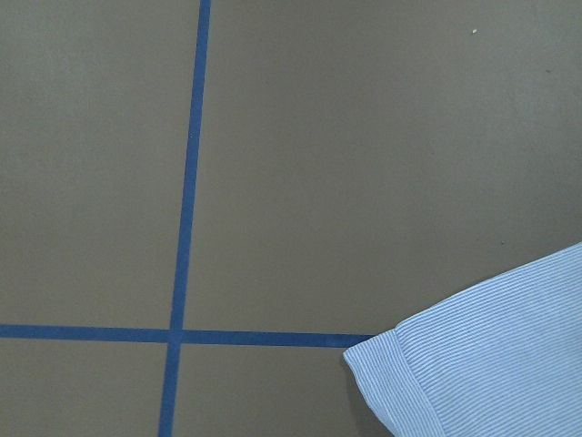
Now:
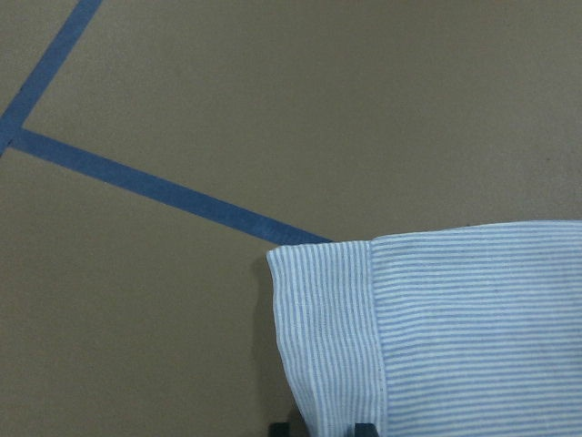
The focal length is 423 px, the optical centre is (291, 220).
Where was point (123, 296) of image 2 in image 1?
[274, 404]
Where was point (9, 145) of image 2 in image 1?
[181, 342]
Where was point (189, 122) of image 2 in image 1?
[268, 291]
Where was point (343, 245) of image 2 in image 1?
[380, 336]
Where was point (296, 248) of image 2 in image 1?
[356, 347]
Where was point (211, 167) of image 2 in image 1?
[291, 315]
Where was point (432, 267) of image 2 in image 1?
[429, 332]
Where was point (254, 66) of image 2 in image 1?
[291, 241]
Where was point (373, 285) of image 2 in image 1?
[401, 355]
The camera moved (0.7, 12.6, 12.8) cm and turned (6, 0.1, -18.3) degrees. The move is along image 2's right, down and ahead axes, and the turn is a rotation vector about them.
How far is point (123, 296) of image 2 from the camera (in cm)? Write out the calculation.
Same point in image 1: (274, 404)
Lens distortion: small
Without the rotation = (274, 404) rotated by (-6, -0.1, 18.3) degrees = (205, 443)
Disparity in y = 443 − 296 = 147 px
Pixels from centre = 443 − 220 = 223 px
Depth = (focal length × move down − pixels from centre × move ahead) ÷ disparity = (423 × 12.6 − 223 × 12.8) ÷ 147 = (5329.8 − 2854.4) ÷ 147 = 2475.4 ÷ 147 = 16.8 cm
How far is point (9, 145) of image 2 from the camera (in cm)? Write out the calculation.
Same point in image 1: (181, 342)
Lens distortion: small
Without the rotation = (181, 342) rotated by (-6, -0.1, 18.3) degrees = (136, 348)
Disparity in y = 348 − 145 = 203 px
Pixels from centre = 348 − 220 = 128 px
Depth = (focal length × move down − pixels from centre × move ahead) ÷ disparity = (423 × 12.6 − 128 × 12.8) ÷ 203 = (5329.8 − 1638.4) ÷ 203 = 3691.4 ÷ 203 = 18.2 cm
